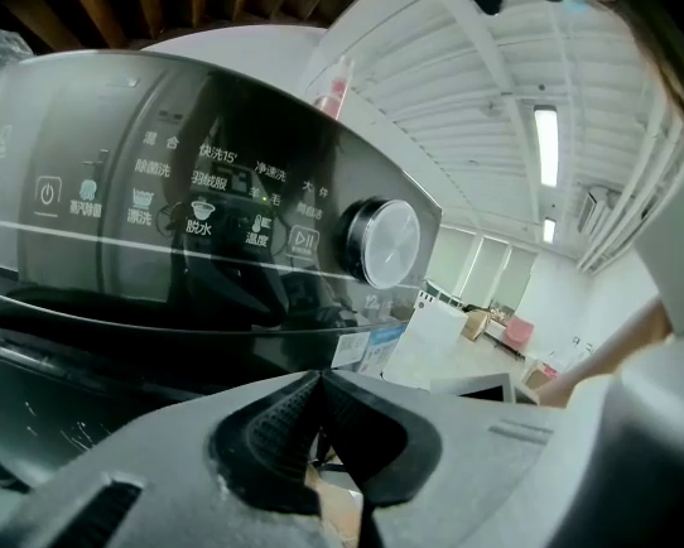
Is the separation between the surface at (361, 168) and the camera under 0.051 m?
no
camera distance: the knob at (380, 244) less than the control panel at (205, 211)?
no
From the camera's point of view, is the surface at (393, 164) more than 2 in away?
yes
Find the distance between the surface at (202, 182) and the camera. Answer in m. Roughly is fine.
approximately 0.07 m
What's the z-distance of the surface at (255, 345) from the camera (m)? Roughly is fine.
approximately 0.11 m
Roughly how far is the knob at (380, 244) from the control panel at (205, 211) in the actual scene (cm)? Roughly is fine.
approximately 10 cm
